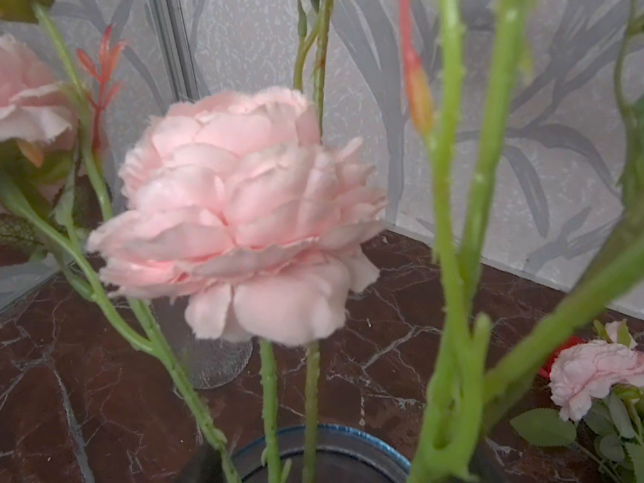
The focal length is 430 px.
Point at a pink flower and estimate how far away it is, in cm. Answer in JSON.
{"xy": [244, 227], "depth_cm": 9.7}
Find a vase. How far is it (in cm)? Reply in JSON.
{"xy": [362, 467], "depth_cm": 16.9}
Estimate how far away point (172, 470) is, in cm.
37.8
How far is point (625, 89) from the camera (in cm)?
42.2
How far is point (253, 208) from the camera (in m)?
0.097
